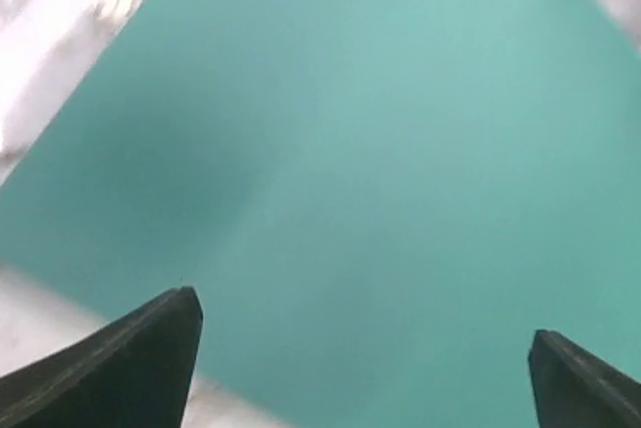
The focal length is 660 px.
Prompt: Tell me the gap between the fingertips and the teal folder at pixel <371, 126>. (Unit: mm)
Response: 153

